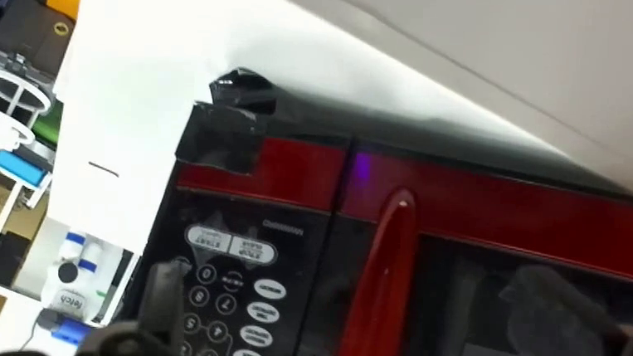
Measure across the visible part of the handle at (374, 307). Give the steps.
Physical size ≈ 2.5 cm
Edges: (352, 302), (405, 315)
Apparent size = sqrt((405 - 352)^2 + (315 - 302)^2) = 55 px
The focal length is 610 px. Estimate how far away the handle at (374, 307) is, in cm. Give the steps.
Distance from the camera = focal length * physical size / apparent size = 610 * 2.5 / 55 = 27.7 cm
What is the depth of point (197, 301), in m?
0.334
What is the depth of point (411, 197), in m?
0.308
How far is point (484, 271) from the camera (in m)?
0.315
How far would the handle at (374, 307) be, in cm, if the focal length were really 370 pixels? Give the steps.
Distance from the camera = focal length * physical size / apparent size = 370 * 2.5 / 55 = 16.8 cm
